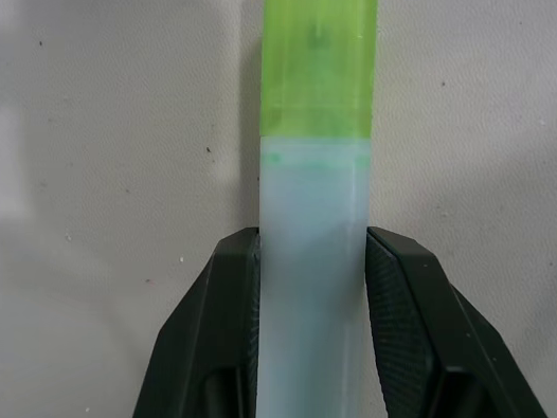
Input: The green-capped marker at pixel 315,221 vs the point at 435,344: is the first one farther from the camera?
(a) Yes
(b) No
Output: a
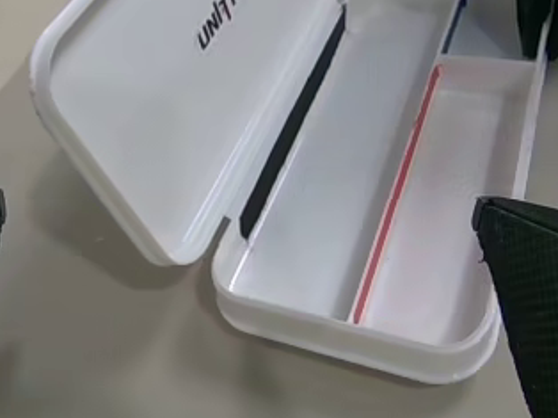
Input: The point at 505,212 vs the point at 143,191: is the first one farther from the camera?
(a) Yes
(b) No
Output: b
